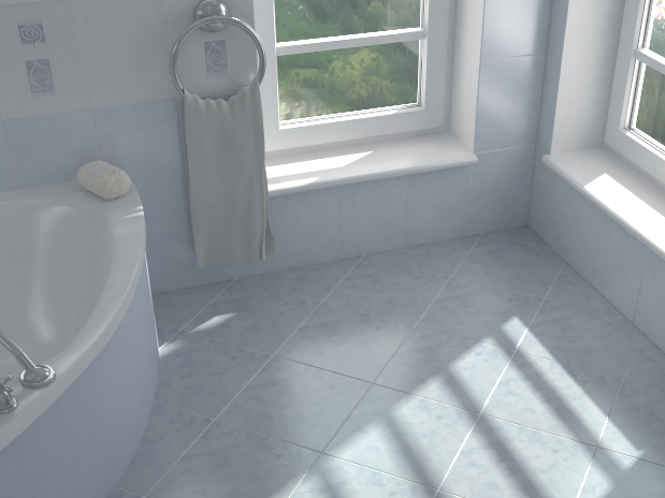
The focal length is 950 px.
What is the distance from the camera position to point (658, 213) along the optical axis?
2970 mm

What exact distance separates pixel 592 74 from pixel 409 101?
2.09 ft

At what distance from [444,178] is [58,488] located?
5.82 feet

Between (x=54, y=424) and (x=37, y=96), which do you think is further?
(x=37, y=96)

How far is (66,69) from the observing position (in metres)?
2.79

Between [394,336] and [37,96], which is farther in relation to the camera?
[394,336]

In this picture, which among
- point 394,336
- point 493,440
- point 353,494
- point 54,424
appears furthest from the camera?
point 394,336

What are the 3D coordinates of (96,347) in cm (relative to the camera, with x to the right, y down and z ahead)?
(-55, 23, 222)

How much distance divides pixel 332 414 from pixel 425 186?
1.05 metres

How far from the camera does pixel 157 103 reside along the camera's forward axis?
292 cm

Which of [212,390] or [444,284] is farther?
[444,284]

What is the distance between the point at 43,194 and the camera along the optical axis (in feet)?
9.43

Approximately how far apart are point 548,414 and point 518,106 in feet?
3.91

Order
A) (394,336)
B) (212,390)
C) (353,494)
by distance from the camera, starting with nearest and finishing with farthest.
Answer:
(353,494) < (212,390) < (394,336)

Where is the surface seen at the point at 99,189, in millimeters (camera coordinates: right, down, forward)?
(-673, -170, 2802)

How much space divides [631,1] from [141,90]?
158cm

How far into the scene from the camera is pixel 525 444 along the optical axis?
2534 mm

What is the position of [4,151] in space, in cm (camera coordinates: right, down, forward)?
(-95, -28, 284)

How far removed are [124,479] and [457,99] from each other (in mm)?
1787

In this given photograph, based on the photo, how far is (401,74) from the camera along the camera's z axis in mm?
3367

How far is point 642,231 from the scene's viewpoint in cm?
287

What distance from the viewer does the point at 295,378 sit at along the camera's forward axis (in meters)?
2.81

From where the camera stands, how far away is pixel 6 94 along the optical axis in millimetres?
2767
